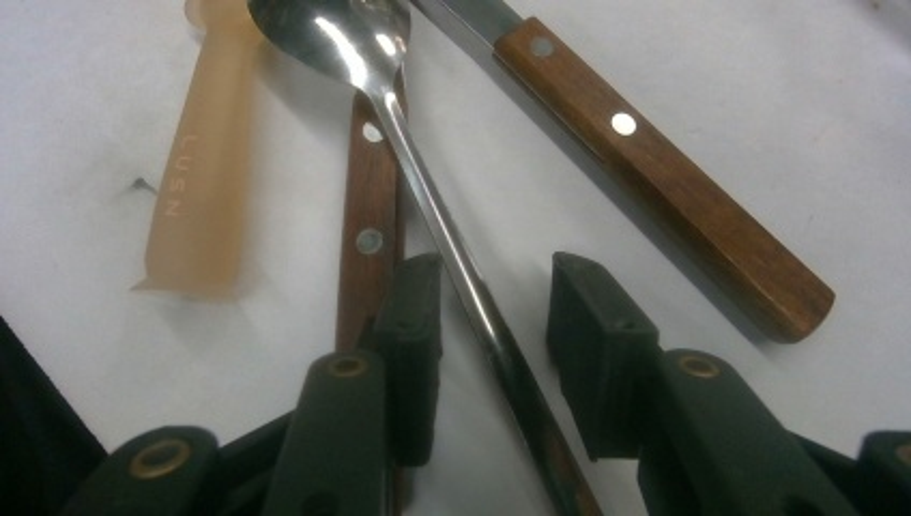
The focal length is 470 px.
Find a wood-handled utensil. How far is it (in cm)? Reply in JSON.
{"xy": [368, 205], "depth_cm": 10.7}
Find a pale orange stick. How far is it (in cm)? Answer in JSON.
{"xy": [200, 181], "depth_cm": 10.3}
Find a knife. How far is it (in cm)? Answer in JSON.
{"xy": [654, 175], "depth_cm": 10.6}
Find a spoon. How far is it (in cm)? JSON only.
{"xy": [430, 194], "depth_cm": 11.0}
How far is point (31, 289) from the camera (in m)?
0.12
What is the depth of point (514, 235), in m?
0.12
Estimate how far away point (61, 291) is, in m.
0.12
